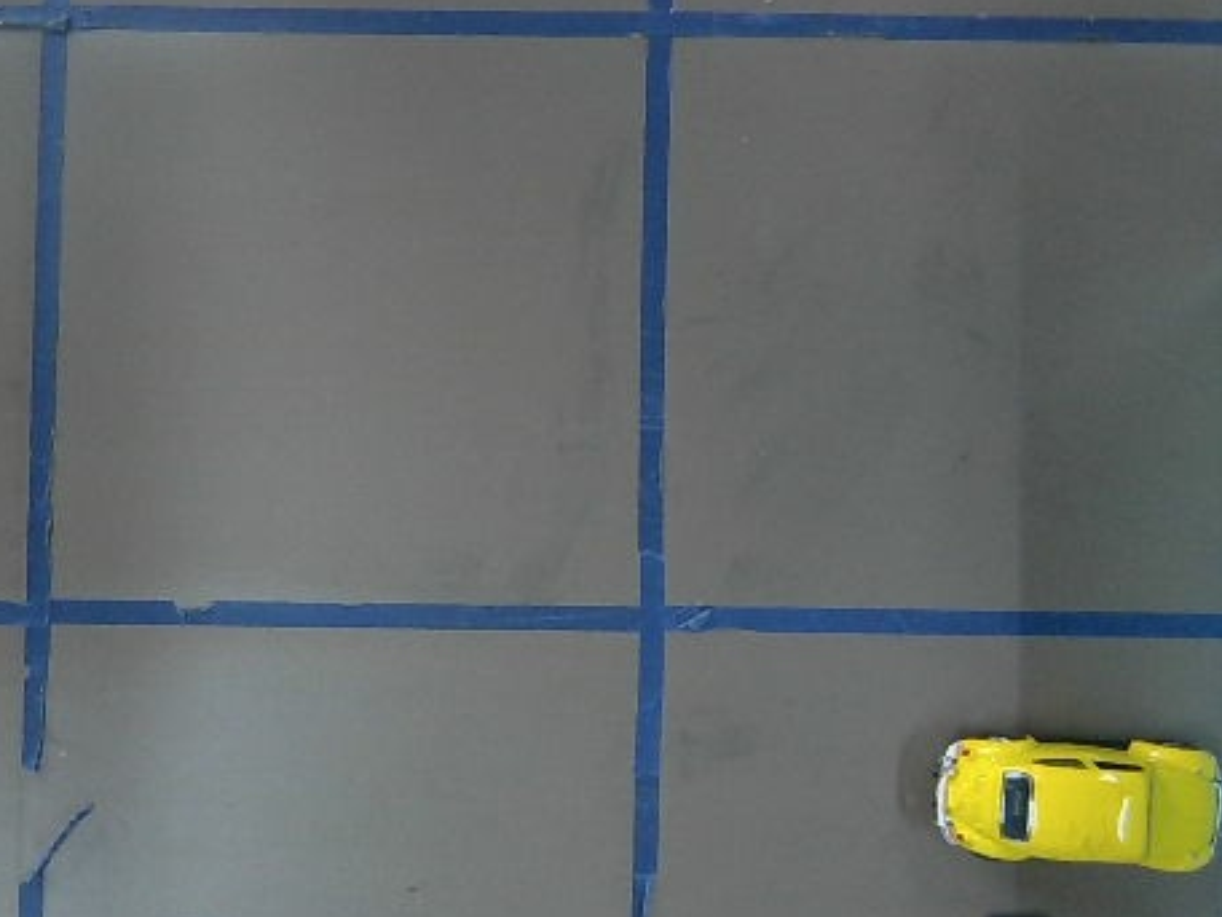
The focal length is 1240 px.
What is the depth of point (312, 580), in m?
0.499
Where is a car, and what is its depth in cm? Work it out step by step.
Position in the image: (1014, 800)
Edge pixels: (936, 800), (1220, 807)
Span in pixels = √((1220 − 936)² + (807 − 800)²) = 284 px
True span ≈ 10.6 cm
Distance = focal length × true span / span in pixels = 1240 × 10.6 / 284 = 46.3 cm
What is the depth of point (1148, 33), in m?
0.499
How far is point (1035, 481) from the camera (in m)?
0.499
